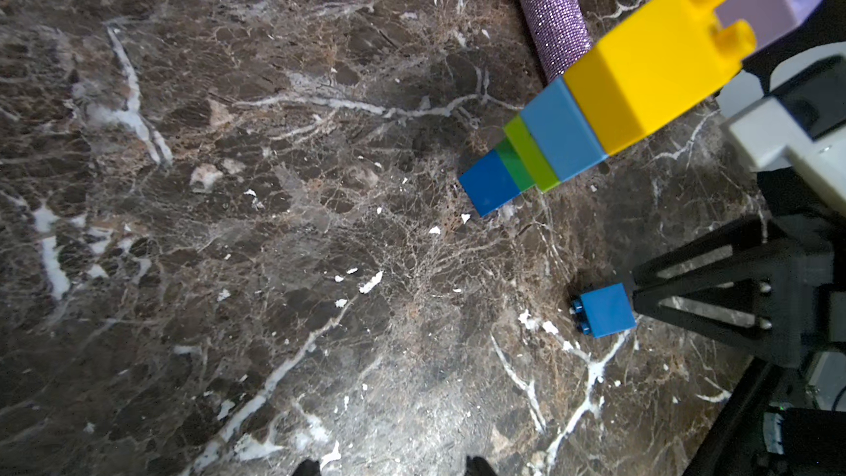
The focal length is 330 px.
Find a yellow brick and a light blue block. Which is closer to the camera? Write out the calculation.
Yellow brick: pixel (668, 58), depth ≈ 9.8 cm
Light blue block: pixel (554, 119), depth ≈ 12.1 cm
Comparison: 9.8 < 12.1
Closer: yellow brick
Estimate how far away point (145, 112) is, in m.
0.167
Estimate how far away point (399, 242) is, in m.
0.210
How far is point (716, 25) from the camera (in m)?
0.096
